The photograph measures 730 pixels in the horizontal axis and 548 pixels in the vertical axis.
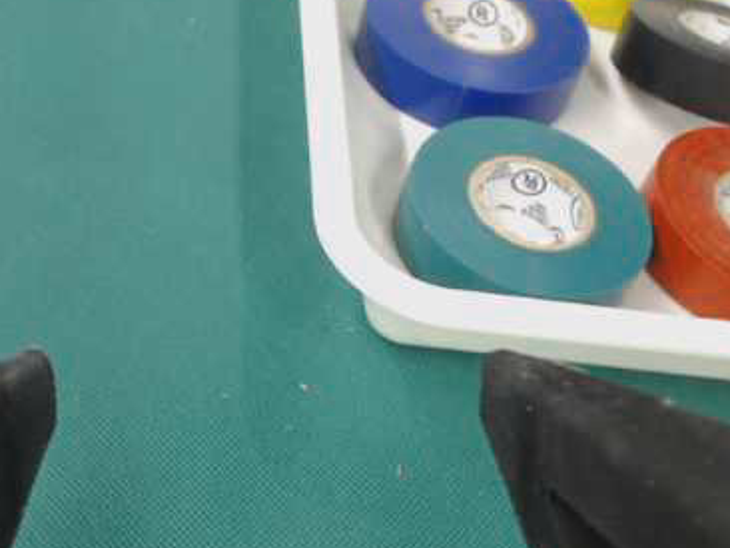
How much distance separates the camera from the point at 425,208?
0.363 metres

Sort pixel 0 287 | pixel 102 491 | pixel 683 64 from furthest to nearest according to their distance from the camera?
pixel 683 64 > pixel 0 287 > pixel 102 491

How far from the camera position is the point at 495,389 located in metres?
0.151

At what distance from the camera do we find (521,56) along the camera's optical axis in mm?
421

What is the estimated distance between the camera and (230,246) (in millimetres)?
363

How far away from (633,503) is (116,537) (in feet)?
0.663

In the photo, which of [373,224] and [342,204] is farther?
[373,224]

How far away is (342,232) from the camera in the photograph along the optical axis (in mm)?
316

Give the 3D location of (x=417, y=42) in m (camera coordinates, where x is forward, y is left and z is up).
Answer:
(0.414, -0.016, 0.072)

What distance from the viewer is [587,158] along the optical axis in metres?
0.395

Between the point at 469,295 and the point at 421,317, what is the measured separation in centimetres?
1.4

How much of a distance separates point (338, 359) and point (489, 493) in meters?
0.053

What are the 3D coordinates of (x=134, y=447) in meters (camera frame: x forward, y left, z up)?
(0.308, 0.055, -0.042)

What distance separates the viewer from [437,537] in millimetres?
314

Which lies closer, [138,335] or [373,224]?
[138,335]

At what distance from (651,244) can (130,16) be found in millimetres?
180

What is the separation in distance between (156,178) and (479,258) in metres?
0.096

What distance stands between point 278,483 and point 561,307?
8.1 cm

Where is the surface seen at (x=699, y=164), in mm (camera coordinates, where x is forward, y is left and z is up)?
(406, -101, 33)

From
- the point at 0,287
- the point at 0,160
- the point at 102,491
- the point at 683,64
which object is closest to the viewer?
the point at 102,491

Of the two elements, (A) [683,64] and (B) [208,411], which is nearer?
(B) [208,411]

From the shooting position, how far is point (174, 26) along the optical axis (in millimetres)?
424

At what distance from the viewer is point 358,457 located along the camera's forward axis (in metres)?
0.324
